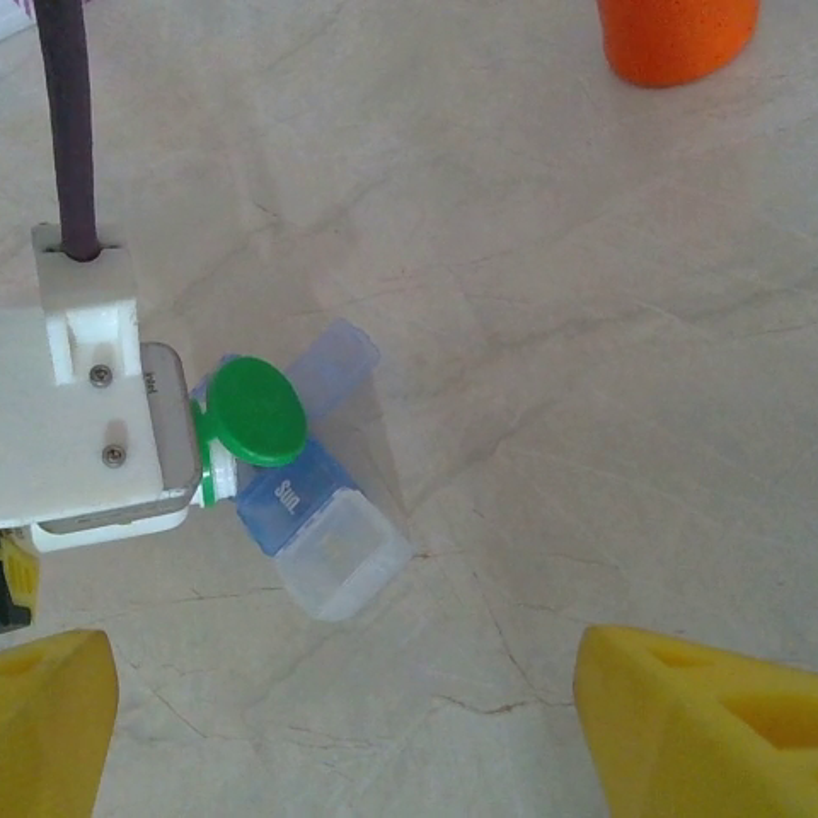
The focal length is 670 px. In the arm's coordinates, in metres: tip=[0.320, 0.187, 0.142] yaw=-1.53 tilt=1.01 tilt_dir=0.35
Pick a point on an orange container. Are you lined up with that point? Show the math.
Orange container: pixel (662, 43)
Where the gripper would land if it went straight down: (545, 711)
Gap right in the picture ~ 0.080 m
Gap up in the picture ~ 0.216 m
Picture right, in the arm's axes = (cos(yaw), sin(yaw)) = (cos(-1.53), sin(-1.53)) = (0.041, -0.999)
Picture up, in the arm's axes = (-sin(yaw), cos(yaw)) = (0.999, 0.041)
Move = gap right * picture right + gap up * picture up = 0.080 * (0.041, -0.999) + 0.216 * (0.999, 0.041) = (0.219, -0.071) m
New position = tip + move = (0.320, 0.187) + (0.219, -0.071) = (0.539, 0.116) m
Length of the move = sqrt(0.219**2 + (-0.071)**2) = 0.230 m
Lined up (within 0.02 m)? 0.230 >= 0.02, so no
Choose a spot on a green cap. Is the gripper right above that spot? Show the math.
Green cap: pixel (261, 442)
Where the gripper would land if it went straight down: (545, 711)
Gap right in the picture ~ -0.063 m
Gap up in the picture ~ 0.076 m
Picture right, in the arm's axes = (cos(yaw), sin(yaw)) = (cos(-1.53), sin(-1.53)) = (0.041, -0.999)
Picture up, in the arm's axes = (-sin(yaw), cos(yaw)) = (0.999, 0.041)
Move = gap right * picture right + gap up * picture up = -0.063 * (0.041, -0.999) + 0.076 * (0.999, 0.041) = (0.073, 0.066) m
New position = tip + move = (0.320, 0.187) + (0.073, 0.066) = (0.393, 0.253) m
Length of the move = sqrt(0.073**2 + 0.066**2) = 0.098 m
Lined up (within 0.02 m)? 0.098 >= 0.02, so no
